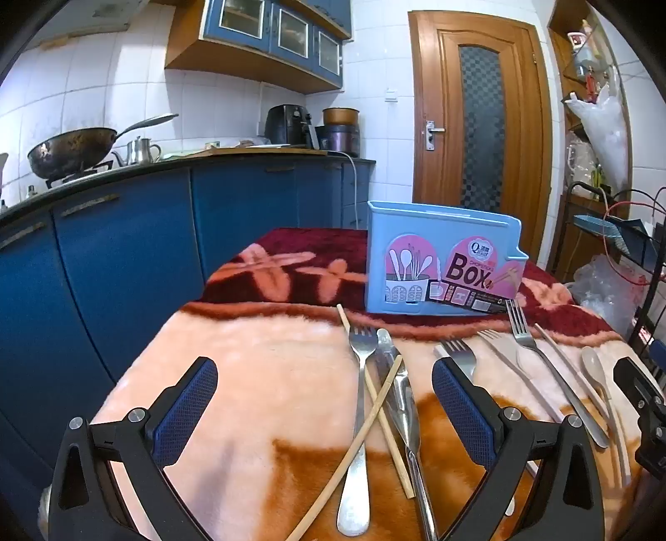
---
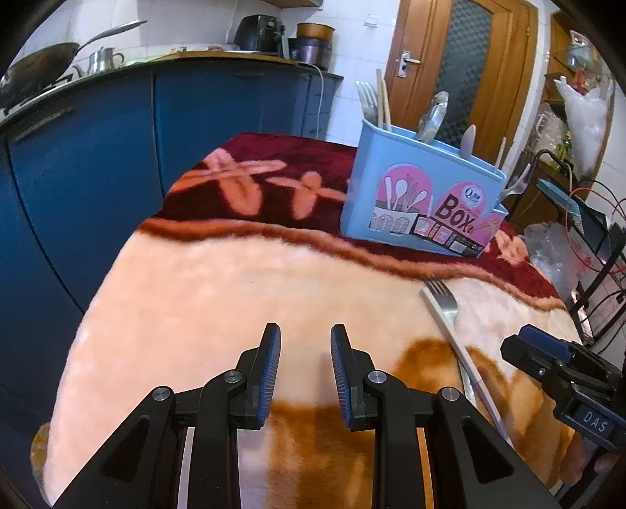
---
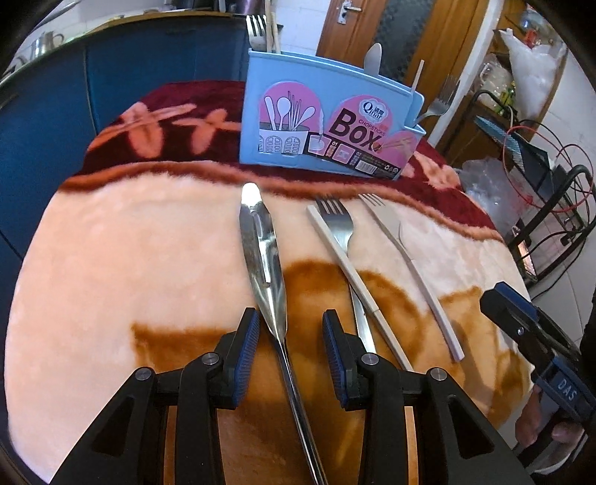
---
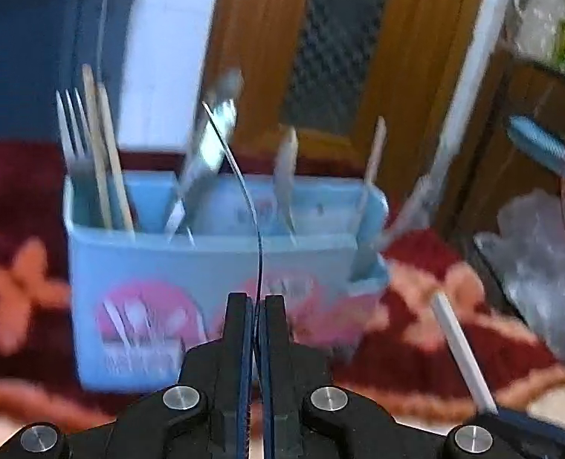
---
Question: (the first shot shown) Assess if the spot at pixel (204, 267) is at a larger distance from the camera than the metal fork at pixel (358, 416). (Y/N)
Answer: Y

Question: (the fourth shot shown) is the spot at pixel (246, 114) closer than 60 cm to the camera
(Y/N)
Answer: N

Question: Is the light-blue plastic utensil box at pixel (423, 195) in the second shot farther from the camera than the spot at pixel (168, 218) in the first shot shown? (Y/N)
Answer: N

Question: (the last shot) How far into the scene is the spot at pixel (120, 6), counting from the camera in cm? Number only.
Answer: 129.1

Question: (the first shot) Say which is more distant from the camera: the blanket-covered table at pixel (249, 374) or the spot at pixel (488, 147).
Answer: spot at pixel (488, 147)

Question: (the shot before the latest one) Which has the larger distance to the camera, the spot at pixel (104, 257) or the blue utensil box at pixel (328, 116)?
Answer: blue utensil box at pixel (328, 116)

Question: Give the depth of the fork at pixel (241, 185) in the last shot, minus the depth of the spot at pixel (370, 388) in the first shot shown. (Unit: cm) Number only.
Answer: 10.1

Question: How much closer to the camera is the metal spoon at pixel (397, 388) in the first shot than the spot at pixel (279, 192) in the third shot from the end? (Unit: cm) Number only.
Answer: 10.2

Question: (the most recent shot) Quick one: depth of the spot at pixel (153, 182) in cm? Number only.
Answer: 24.8

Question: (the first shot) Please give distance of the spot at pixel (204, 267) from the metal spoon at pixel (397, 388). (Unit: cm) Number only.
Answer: 67.4

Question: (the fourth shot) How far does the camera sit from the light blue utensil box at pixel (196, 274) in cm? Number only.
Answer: 21.4

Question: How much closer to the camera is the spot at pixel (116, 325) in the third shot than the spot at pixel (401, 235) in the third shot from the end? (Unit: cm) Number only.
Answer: 12.5

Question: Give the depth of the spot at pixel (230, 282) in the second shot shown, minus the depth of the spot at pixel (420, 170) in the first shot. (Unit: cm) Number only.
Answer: -114.1

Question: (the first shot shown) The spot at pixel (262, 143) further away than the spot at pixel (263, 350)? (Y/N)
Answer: Y

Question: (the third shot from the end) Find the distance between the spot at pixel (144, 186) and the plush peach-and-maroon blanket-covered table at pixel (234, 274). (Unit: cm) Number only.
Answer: 55.4

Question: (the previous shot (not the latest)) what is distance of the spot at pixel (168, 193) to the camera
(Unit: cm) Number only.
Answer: 15.8

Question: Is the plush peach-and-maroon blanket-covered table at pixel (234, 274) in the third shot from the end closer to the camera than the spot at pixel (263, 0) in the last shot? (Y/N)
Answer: Y

